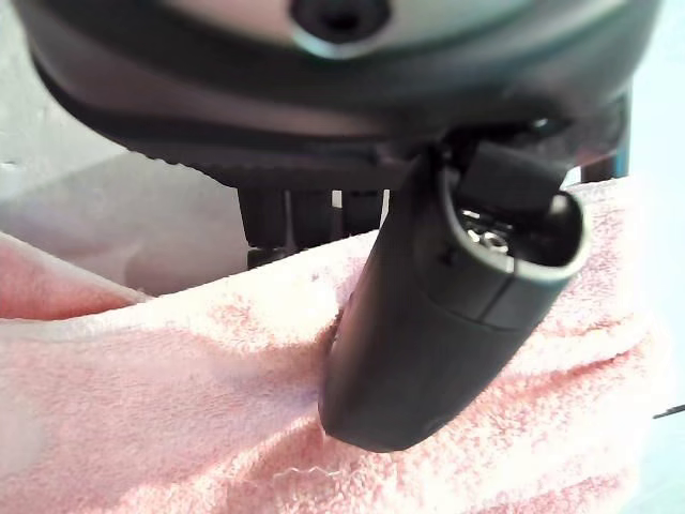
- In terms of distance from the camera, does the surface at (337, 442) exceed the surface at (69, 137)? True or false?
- false
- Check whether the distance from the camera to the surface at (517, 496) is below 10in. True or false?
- true
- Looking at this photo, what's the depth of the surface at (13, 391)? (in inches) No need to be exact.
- ~5in
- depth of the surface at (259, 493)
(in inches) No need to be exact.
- ~4in
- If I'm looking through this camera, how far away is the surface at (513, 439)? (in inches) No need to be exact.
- ~4in
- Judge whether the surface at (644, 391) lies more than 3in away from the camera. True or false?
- true
